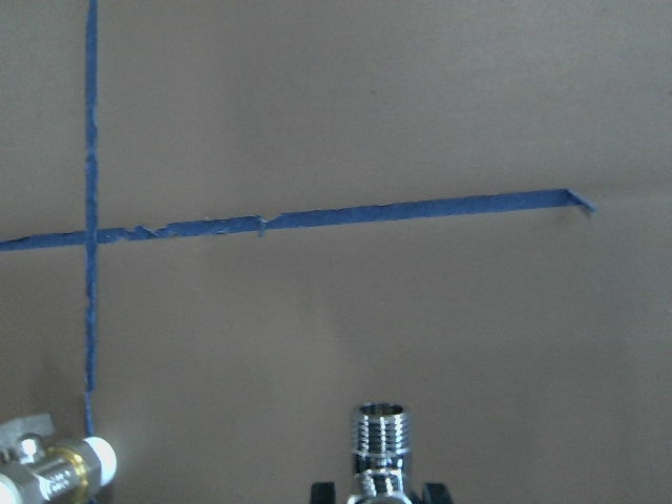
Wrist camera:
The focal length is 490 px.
The range from the camera to point (536, 177) is 27 cm.
Along the camera's viewing axis, point (290, 361) is 30 cm out.
From the viewpoint of this photo, point (153, 243) is 33 cm away.
From point (412, 207) to point (455, 339) it is 8 cm.
